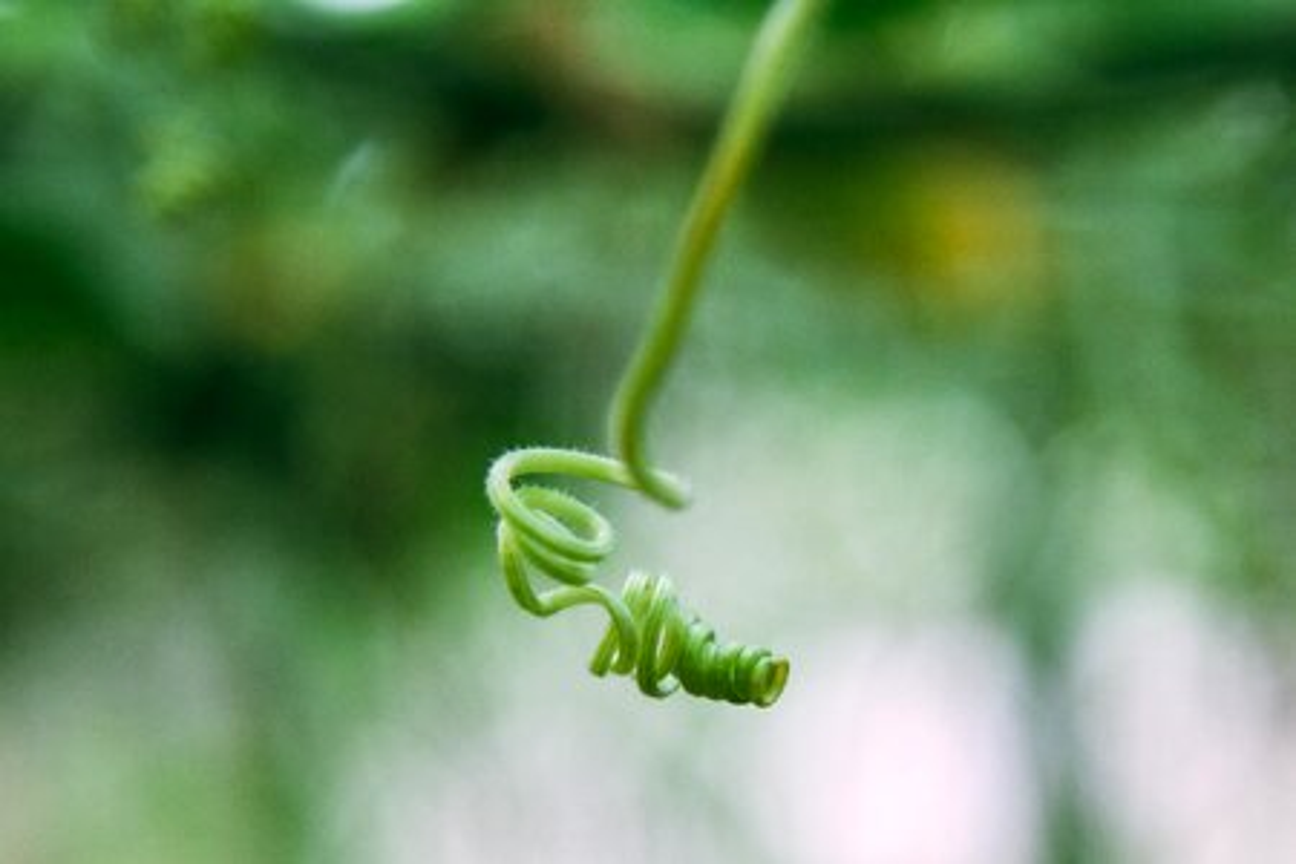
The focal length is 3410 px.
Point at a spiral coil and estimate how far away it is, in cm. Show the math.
Location: (640, 600)
Edge pixels: (491, 468), (764, 707)
Size in pixels = sqrt((764 - 491)^2 + (707 - 468)^2) = 363 px
Actual size: about 2.6 cm
Depth = focal length * actual size / size in pixels = 3410 * 2.6 / 363 = 24.4 cm
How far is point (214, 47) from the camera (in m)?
0.290
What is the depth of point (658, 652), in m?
0.244
